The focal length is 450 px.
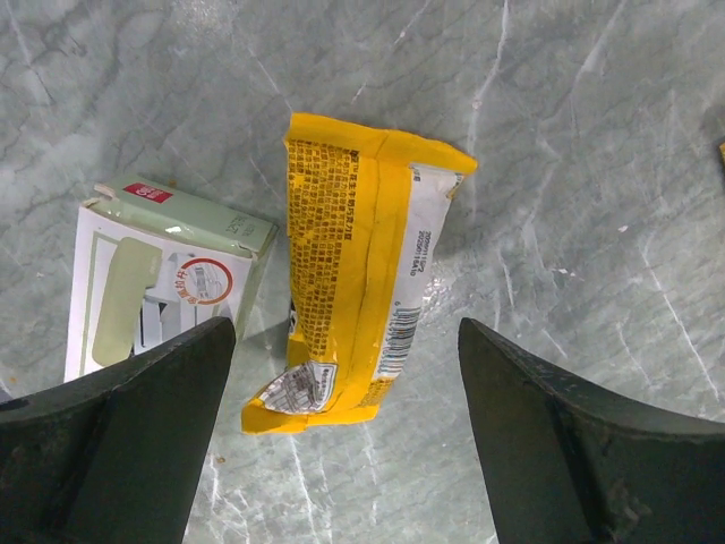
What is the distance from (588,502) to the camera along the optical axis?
65 mm

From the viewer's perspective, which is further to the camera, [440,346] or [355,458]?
[355,458]

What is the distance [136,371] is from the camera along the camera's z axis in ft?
0.313

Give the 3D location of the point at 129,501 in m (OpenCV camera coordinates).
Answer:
(-0.046, 0.045, 0.088)

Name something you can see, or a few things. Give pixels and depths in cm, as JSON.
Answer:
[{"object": "yellow packet", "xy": [357, 272], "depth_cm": 14.6}]

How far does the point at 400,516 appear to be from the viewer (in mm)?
244

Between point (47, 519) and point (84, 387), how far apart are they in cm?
2.5

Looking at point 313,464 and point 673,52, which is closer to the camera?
point 673,52

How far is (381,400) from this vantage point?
0.638 feet

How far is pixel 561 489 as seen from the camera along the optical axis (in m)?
0.073

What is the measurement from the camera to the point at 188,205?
0.150 metres

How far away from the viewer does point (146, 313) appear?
0.142 meters

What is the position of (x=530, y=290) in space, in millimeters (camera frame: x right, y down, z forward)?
(69, 6, 181)

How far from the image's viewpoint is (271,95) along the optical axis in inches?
5.87

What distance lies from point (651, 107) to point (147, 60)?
170mm

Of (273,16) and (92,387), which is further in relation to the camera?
(273,16)

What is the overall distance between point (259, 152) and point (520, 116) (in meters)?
0.092

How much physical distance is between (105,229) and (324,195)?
6.6 cm
